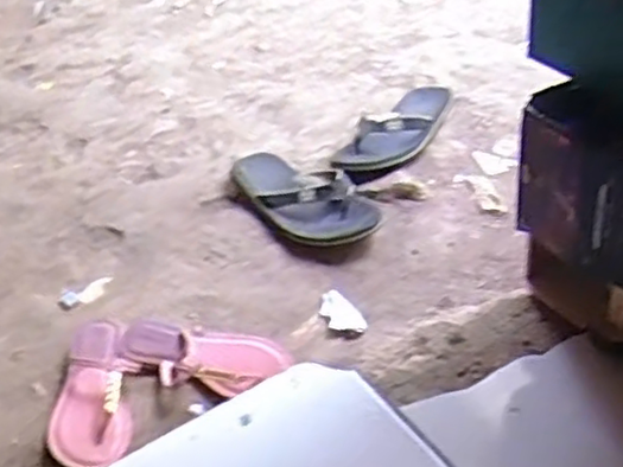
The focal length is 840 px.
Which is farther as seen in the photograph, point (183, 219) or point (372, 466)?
point (183, 219)

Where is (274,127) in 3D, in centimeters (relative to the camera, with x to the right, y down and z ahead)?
(-6.0, -17.3, 137.0)

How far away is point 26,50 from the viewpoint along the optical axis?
175.5 centimetres

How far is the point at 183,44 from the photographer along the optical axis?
1662mm

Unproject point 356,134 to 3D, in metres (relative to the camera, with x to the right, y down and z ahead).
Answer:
(0.066, -0.146, 1.235)

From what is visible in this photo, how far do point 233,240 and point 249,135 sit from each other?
235mm

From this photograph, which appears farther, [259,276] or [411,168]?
[411,168]

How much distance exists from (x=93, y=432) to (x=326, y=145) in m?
0.585

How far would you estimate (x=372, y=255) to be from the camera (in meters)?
1.125

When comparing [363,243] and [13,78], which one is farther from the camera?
[13,78]

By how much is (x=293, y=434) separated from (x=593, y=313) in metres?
0.337

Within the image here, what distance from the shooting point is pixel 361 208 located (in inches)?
44.34

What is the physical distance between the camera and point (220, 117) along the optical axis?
4.669 feet

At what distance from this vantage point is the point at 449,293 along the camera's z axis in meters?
1.050

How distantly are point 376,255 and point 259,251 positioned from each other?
0.533 feet

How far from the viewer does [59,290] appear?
1149 millimetres

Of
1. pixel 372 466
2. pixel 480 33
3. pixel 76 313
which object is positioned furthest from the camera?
pixel 480 33

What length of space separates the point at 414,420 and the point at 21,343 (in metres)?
0.539

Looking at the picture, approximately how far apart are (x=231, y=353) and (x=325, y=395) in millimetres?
185

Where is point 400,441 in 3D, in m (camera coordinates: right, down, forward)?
(0.084, 0.197, 0.792)

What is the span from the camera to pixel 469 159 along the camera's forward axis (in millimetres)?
1247

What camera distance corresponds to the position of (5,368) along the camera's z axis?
104.5 cm

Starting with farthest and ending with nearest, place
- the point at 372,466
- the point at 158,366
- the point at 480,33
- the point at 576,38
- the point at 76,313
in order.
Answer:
the point at 480,33, the point at 76,313, the point at 158,366, the point at 372,466, the point at 576,38
